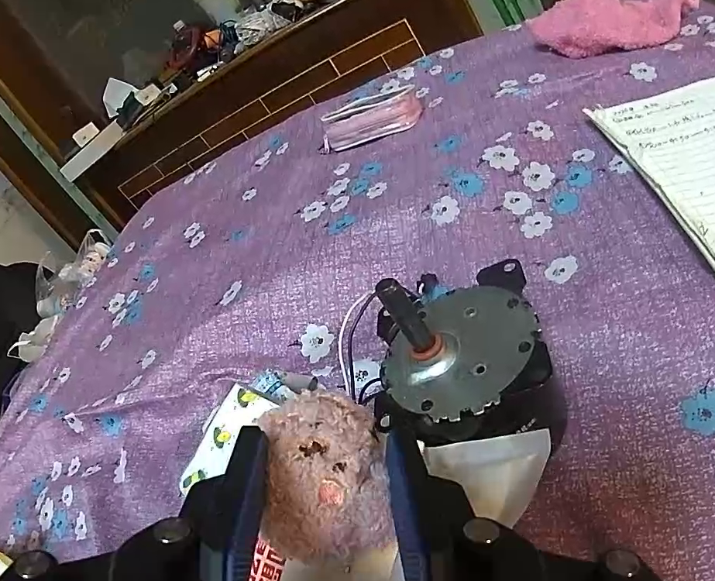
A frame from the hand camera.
Operator: Where in the image do you see the pink towel, and how far from the camera (in inches)? Not visible? Then just say "skip".
Robot: 613,20, 14 in
Operator: Where in the image can you see a grey motor? Not visible? Then just say "skip".
Robot: 460,364
Operator: Point to a small pink plush toy, then give the depth in inches. Not visible? Then just say "skip".
Robot: 328,482, 5 in
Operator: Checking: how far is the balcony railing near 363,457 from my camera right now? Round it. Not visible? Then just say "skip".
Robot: skip
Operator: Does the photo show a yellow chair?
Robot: No
